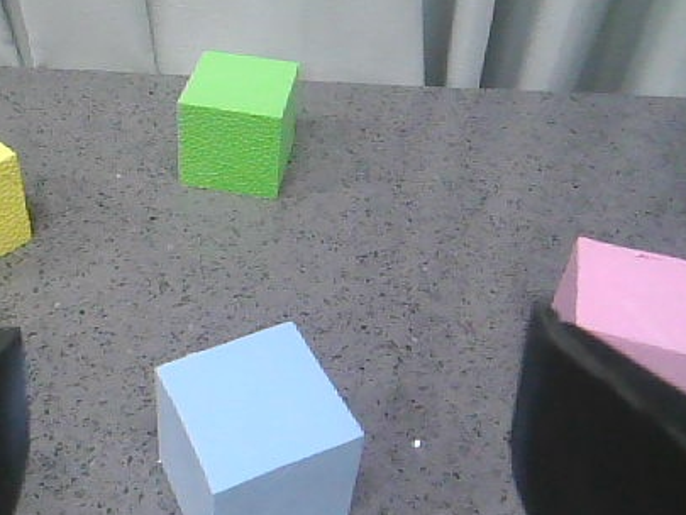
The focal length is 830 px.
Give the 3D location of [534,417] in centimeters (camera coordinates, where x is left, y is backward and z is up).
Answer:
(-2.3, -10.7, -1.9)

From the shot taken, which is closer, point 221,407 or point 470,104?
point 221,407

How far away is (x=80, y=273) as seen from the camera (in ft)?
1.423

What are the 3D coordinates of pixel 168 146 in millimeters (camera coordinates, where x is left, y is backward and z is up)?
(112, -522, 71)

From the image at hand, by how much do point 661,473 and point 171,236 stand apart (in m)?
0.400

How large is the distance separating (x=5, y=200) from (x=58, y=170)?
8.1 centimetres

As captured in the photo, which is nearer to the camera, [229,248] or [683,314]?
[683,314]

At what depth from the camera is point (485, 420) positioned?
1.299ft

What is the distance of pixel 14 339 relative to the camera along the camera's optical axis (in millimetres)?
101

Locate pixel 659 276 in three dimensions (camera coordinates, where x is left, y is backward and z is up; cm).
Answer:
(-14.0, -38.9, -0.8)

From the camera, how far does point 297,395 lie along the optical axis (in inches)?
12.52

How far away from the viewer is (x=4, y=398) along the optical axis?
0.321 ft

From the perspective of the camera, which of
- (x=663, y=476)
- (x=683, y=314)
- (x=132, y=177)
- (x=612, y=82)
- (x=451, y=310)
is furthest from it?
(x=612, y=82)

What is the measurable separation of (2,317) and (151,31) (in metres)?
0.255

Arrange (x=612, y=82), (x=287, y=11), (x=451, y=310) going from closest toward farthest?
1. (x=451, y=310)
2. (x=287, y=11)
3. (x=612, y=82)

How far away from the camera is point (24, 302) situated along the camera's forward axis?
1.361 feet

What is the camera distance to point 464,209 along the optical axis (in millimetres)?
506

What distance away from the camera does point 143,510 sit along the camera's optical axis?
343 mm

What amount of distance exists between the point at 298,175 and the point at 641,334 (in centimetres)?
22.8

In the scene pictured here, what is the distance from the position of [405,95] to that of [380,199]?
0.121 m

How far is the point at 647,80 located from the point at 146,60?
1.209 ft

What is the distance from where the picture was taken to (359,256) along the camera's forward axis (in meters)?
0.467

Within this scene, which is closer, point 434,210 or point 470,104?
point 434,210
